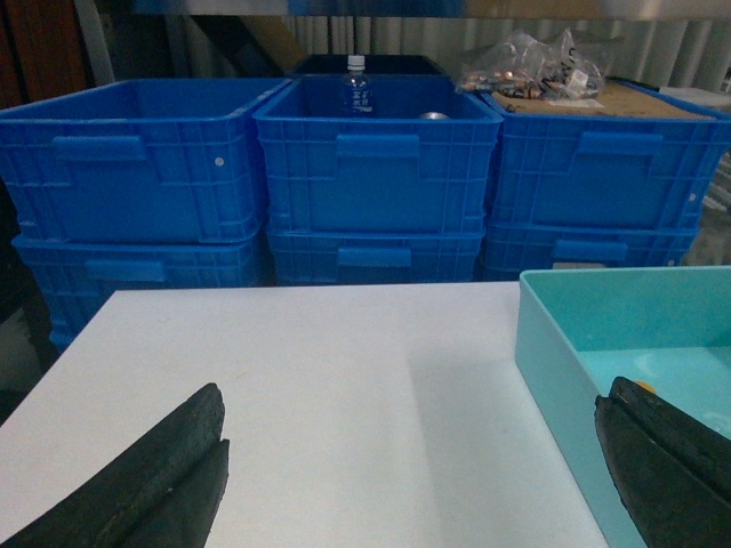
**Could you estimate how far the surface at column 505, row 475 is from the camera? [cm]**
Somewhere near 37.2 cm.

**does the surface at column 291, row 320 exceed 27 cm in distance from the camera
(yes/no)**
Yes.

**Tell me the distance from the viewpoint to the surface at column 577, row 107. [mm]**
747 mm from the camera.

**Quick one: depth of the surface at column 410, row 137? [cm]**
It's 57.1 cm away.

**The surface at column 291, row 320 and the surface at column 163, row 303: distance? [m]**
About 0.173 m.

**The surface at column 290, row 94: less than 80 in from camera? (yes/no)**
Yes.

